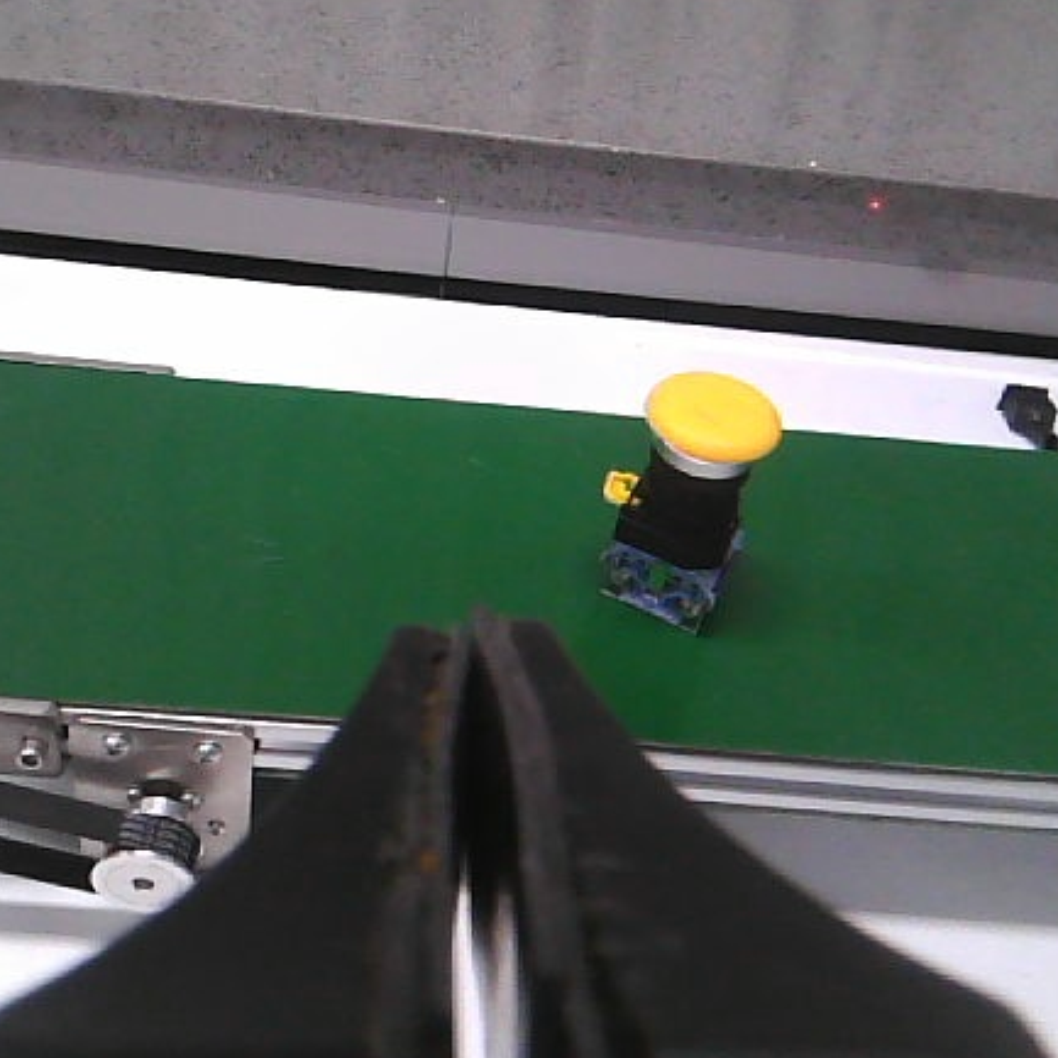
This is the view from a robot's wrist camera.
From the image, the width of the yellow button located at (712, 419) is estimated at 3.7 cm.
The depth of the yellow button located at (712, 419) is 32.5 cm.
